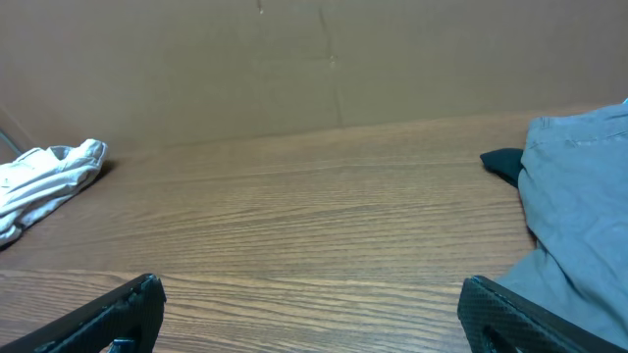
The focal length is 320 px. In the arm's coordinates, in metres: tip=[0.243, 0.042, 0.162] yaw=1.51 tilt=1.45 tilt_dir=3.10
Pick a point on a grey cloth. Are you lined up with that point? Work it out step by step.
Grey cloth: pixel (570, 276)
Going straight down, the gripper lands: below the image
Error right in the image ≈ 0.175 m
Error up in the image ≈ 0.105 m
Image right, in the arm's axes = (cos(yaw), sin(yaw)) = (cos(1.51), sin(1.51)) = (0.061, 0.998)
Image up, in the arm's axes = (-sin(yaw), cos(yaw)) = (-0.998, 0.061)
Move = error right × image right + error up × image up = 0.175 × (0.061, 0.998) + 0.105 × (-0.998, 0.061) = (-0.094, 0.181) m
Target = tip + move = (0.243, 0.042) + (-0.094, 0.181) = (0.149, 0.223) m
Length of the move = √((-0.094)² + 0.181²) = 0.204 m
Lined up (within 0.02 m)? 0.204 ≥ 0.02, so no
